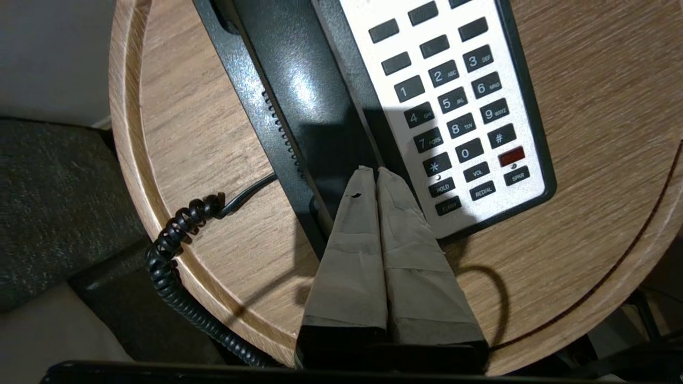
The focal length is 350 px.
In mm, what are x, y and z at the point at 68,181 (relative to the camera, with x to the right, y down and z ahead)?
(-436, -24, 546)

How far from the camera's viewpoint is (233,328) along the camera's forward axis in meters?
0.242

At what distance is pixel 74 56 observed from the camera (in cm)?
49.6

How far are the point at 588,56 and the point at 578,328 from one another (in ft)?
0.622

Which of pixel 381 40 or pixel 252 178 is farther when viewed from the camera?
pixel 252 178

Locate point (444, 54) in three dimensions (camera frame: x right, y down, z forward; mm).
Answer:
(58, -80, 196)

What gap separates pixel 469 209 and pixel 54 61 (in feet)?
1.926

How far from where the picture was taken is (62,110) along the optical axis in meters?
0.600

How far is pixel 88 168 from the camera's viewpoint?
23.92 inches

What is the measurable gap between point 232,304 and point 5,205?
1.321ft

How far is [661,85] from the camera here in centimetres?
23.6

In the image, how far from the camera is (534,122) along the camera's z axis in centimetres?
20.7

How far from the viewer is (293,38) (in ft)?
0.557

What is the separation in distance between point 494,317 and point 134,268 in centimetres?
62.8

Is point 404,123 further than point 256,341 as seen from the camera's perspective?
No

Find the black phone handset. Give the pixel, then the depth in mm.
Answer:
(299, 90), 175 mm

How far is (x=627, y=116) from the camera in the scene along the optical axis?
0.238m

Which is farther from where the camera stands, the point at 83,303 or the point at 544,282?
the point at 83,303
